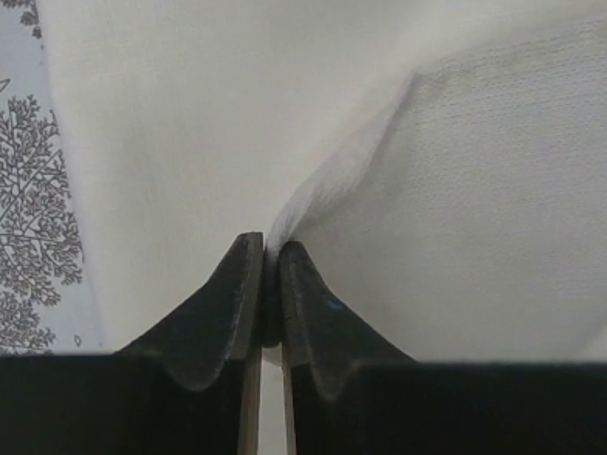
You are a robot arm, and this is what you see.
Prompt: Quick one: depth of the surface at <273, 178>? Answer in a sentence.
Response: It's 17.0cm away.

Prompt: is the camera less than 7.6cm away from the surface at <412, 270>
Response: No

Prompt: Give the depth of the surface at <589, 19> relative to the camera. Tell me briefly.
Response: 14.2cm.

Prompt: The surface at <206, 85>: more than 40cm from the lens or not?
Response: No

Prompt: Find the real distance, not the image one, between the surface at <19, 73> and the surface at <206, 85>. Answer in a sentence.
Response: It's about 6.9cm.

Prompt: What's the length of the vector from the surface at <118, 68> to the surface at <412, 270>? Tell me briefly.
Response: Roughly 9.9cm in a straight line.

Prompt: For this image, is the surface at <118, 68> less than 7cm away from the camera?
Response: No

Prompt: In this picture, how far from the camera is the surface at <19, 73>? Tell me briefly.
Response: Depth: 18.8cm.

